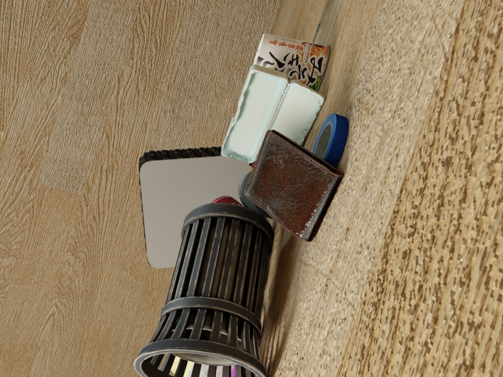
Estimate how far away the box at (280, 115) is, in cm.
84.4
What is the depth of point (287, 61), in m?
0.847
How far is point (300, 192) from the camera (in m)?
0.585
